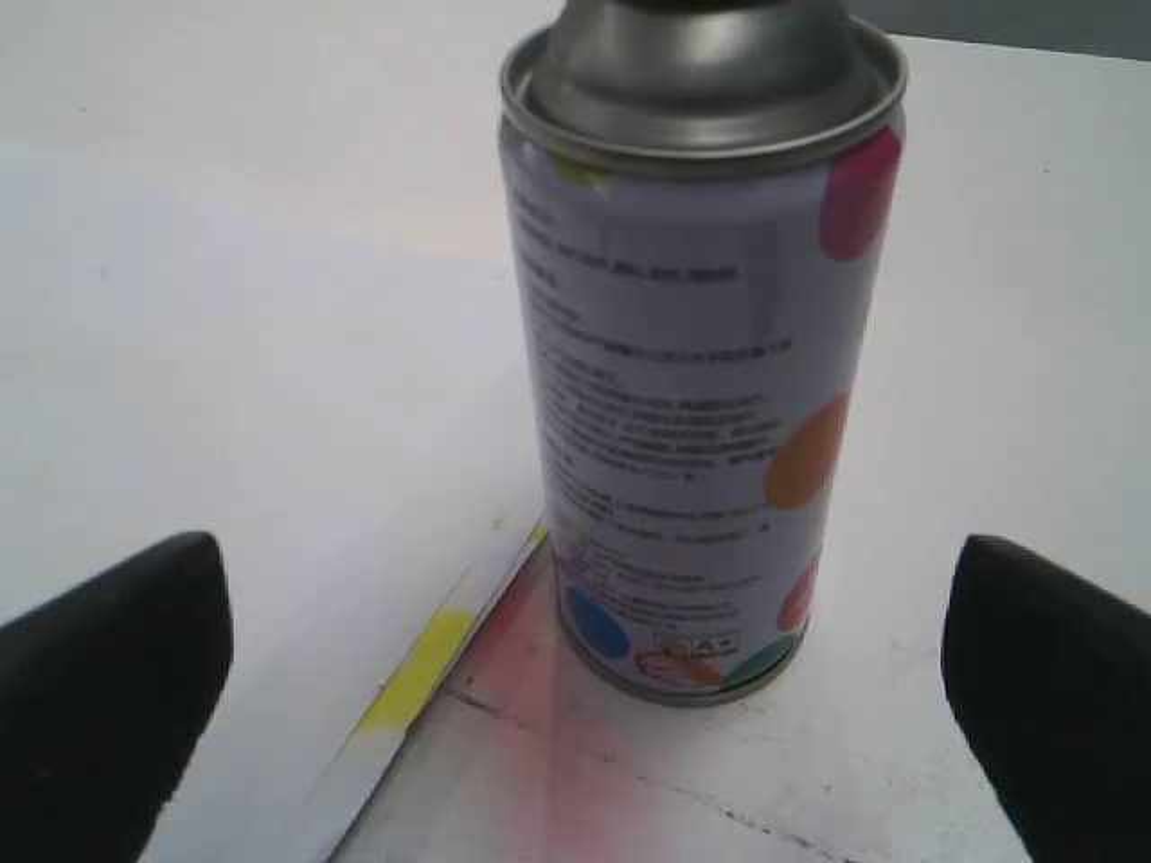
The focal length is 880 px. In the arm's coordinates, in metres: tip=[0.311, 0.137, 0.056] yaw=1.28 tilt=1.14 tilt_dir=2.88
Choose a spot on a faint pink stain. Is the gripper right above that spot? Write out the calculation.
Faint pink stain: pixel (594, 757)
Where the gripper would land: (600, 844)
Error right in the picture ≈ -0.001 m
Error up in the picture ≈ 0.017 m
Picture right, in the arm's axes = (cos(yaw), sin(yaw)) = (cos(1.28), sin(1.28)) = (0.287, 0.958)
Picture up, in the arm's axes = (-sin(yaw), cos(yaw)) = (-0.958, 0.287)
Move = error right * picture right + error up * picture up = -0.001 * (0.287, 0.958) + 0.017 * (-0.958, 0.287) = (-0.017, 0.004) m
Target = tip + move = (0.311, 0.137) + (-0.017, 0.004) = (0.294, 0.141) m
Distance to move = sqrt((-0.017)^2 + 0.004^2) = 0.017 m
Lined up (within 0.02 m)? 0.017 < 0.02, so yes
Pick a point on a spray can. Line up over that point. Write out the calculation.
Spray can: pixel (693, 344)
Where the gripper would land: (600, 844)
Error right in the picture ≈ 0.016 m
Error up in the picture ≈ 0.032 m
Picture right, in the arm's axes = (cos(yaw), sin(yaw)) = (cos(1.28), sin(1.28)) = (0.287, 0.958)
Picture up, in the arm's axes = (-sin(yaw), cos(yaw)) = (-0.958, 0.287)
Move = error right * picture right + error up * picture up = 0.016 * (0.287, 0.958) + 0.032 * (-0.958, 0.287) = (-0.026, 0.025) m
Target = tip + move = (0.311, 0.137) + (-0.026, 0.025) = (0.285, 0.162) m
Distance to move = sqrt((-0.026)^2 + 0.025^2) = 0.036 m
Already lined up (within 0.02 m)? 0.036 >= 0.02, so no
